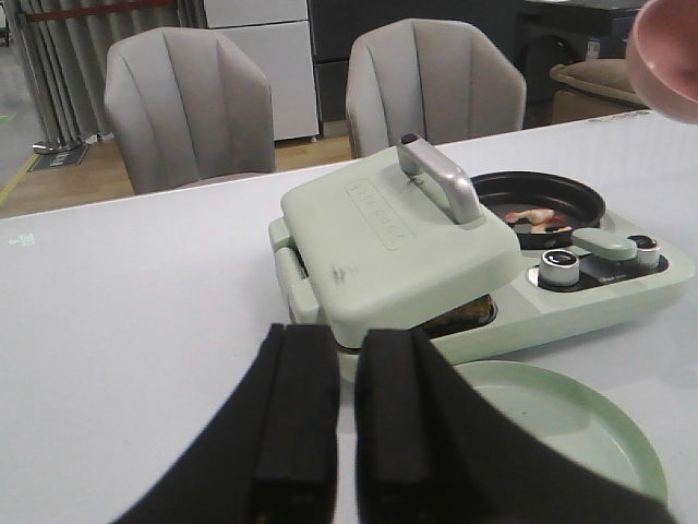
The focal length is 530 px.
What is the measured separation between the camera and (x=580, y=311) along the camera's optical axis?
456 millimetres

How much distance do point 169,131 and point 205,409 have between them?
136.6 cm

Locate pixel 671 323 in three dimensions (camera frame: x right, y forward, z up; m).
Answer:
(0.306, 0.514, -0.082)

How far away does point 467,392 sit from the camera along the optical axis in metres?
0.09

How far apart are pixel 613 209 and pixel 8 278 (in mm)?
796

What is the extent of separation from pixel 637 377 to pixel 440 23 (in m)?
1.21

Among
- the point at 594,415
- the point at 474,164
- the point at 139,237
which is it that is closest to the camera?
the point at 594,415

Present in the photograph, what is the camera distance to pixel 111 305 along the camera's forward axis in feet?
2.00

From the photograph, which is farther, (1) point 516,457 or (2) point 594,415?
(2) point 594,415

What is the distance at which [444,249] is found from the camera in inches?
16.80

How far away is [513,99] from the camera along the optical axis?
1.39 metres

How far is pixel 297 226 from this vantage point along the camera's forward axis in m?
0.54

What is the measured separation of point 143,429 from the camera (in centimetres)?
44.1

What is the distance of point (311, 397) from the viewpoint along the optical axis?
0.09 metres

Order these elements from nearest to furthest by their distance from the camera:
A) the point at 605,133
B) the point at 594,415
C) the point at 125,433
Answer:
the point at 594,415
the point at 125,433
the point at 605,133

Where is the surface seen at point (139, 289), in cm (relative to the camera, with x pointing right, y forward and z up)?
(-24.8, 63.3, -6.1)

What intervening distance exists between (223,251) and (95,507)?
0.36 meters

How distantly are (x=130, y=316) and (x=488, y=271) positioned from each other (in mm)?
392

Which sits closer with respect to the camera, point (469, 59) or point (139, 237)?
point (139, 237)

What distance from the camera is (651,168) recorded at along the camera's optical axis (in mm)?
846

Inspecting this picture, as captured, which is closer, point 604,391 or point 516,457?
point 516,457

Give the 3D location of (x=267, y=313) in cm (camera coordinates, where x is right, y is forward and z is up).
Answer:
(-8.8, 57.2, -8.1)

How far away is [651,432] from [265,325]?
35.1 cm
